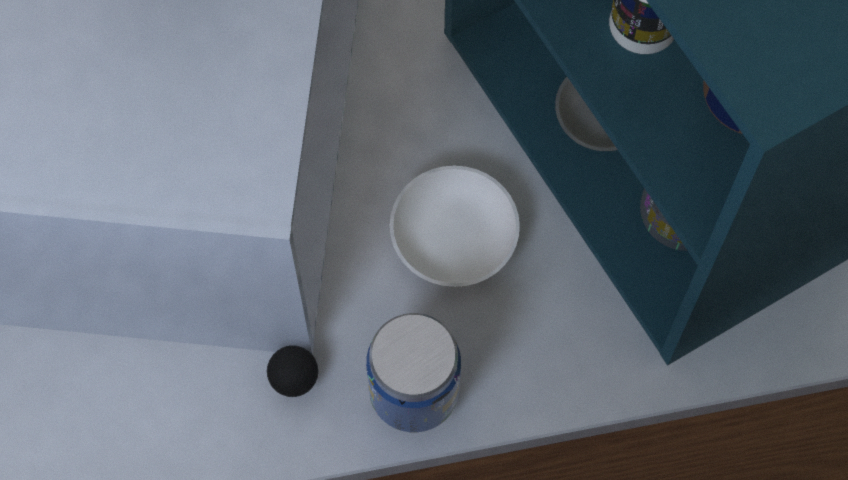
<question>What is the distance between the camera and the spot at <526, 55>?
1. 7.2ft
2. 10.7ft
3. 4.8ft
4. 16.1ft</question>
<answer>3</answer>
<question>Compute the depth of the ball at <292, 371> in camera coordinates.
1. 1.5ft
2. 4.4ft
3. 2.5ft</question>
<answer>2</answer>
<question>Distance of the jar at <413, 372> from the lens?
1. 4.2ft
2. 6.2ft</question>
<answer>1</answer>
<question>Is the spot at <70, 137> more remote from the camera than the bowl at <454, 226>?
1. Yes
2. No</question>
<answer>2</answer>
<question>is the spot at <636, 414> further away than 2ft from cam
1. Yes
2. No</question>
<answer>1</answer>
